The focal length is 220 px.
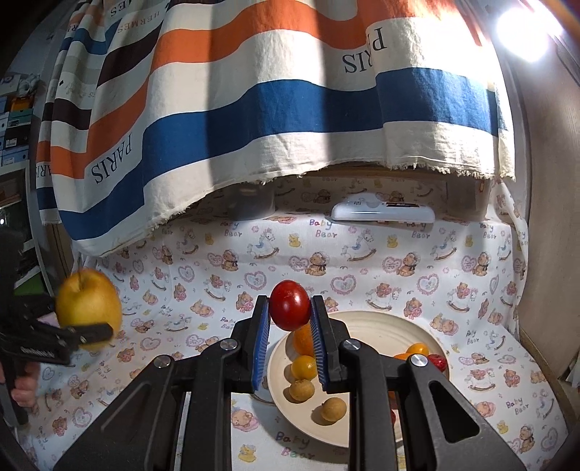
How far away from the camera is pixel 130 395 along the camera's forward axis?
0.144 ft

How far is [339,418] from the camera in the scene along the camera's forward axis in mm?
148

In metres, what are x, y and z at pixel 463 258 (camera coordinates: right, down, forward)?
(0.260, 0.022, 0.259)

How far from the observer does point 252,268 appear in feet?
1.09

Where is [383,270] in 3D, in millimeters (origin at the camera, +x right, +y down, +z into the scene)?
(131, 37, 293)

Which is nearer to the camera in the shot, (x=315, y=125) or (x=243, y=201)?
(x=315, y=125)

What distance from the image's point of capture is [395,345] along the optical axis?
0.24m

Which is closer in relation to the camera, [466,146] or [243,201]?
[466,146]

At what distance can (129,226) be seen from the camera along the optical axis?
0.940 ft

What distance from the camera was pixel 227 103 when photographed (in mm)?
236

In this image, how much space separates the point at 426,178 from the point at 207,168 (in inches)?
15.10

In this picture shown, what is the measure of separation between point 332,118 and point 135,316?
0.46 meters

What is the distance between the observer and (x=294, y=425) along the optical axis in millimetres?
134

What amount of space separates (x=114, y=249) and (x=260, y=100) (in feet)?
1.10

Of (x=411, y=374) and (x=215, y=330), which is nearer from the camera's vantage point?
(x=411, y=374)

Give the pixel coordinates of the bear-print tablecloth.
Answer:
(381,261)

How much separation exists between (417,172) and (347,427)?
43.1 centimetres

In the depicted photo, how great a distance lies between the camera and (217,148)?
25.6cm
